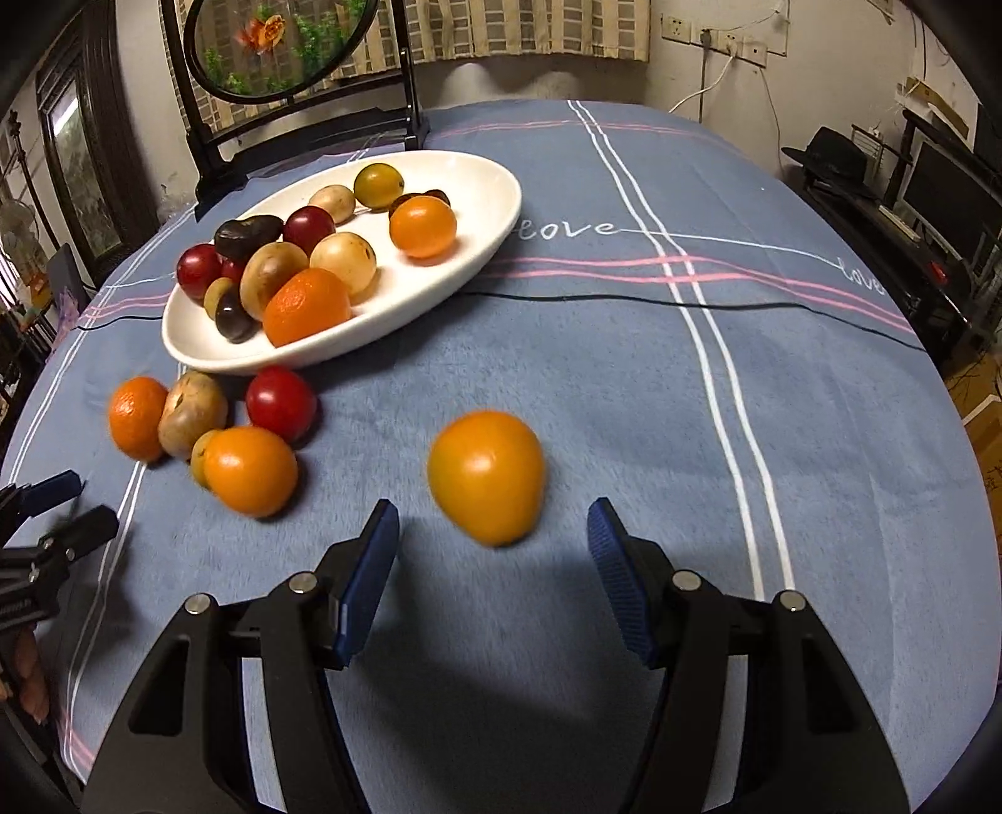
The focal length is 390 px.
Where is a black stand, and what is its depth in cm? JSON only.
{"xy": [220, 176], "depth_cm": 40.2}
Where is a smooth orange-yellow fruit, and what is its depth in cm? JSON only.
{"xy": [485, 462], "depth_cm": 10.7}
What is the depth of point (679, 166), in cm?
28.6
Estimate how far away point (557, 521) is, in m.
0.124
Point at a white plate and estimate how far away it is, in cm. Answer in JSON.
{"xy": [485, 193], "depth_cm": 23.5}
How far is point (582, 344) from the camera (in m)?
0.168
